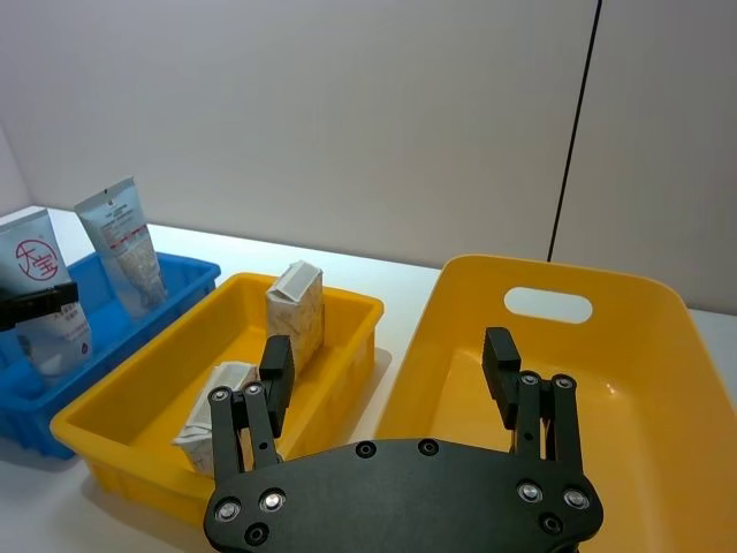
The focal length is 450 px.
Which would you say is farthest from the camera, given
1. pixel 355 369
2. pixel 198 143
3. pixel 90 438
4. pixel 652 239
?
pixel 198 143

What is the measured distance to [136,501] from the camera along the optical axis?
0.349 meters

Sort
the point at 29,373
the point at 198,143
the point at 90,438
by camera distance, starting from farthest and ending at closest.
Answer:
1. the point at 198,143
2. the point at 29,373
3. the point at 90,438

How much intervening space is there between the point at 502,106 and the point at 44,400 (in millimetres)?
537

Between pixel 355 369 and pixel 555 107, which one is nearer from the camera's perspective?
pixel 355 369

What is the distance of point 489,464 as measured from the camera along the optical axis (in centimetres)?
11.6

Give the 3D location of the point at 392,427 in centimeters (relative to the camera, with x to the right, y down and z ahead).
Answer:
(1.4, 10.0, 29.7)

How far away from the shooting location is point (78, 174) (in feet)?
2.627

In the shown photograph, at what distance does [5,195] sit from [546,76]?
935 mm

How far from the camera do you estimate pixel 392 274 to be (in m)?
0.652

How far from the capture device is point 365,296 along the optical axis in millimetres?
466

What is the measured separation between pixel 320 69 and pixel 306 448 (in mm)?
456

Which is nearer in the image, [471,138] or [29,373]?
[29,373]

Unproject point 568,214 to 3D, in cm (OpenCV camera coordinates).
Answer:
(25.2, -7.8, 57.4)

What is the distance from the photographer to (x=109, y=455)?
0.299m

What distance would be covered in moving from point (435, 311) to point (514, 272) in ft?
0.311

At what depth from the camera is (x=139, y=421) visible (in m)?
0.395

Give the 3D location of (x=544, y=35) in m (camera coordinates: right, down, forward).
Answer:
(0.186, -0.258, 0.479)

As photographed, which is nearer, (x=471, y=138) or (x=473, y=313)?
(x=473, y=313)

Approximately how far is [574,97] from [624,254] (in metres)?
0.212

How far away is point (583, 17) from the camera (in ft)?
1.512

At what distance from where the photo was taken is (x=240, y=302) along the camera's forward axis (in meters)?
0.510

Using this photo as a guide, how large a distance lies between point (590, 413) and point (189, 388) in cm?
38.5
